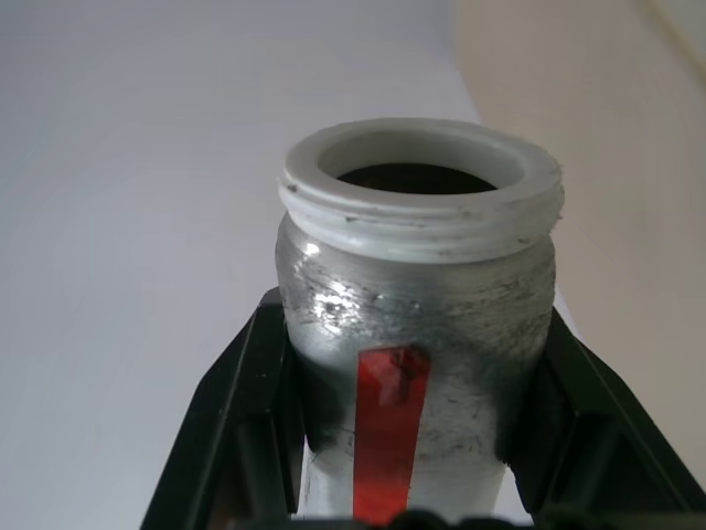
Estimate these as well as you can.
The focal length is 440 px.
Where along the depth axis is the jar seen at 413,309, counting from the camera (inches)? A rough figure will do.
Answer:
It's 2 in away.
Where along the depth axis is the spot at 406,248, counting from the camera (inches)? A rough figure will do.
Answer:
It's 2 in away.
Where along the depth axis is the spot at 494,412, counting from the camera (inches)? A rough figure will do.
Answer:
It's 3 in away.
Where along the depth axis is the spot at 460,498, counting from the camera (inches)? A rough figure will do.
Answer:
It's 3 in away.
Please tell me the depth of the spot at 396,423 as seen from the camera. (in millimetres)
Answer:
Approximately 65 mm.
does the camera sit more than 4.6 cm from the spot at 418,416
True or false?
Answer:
True
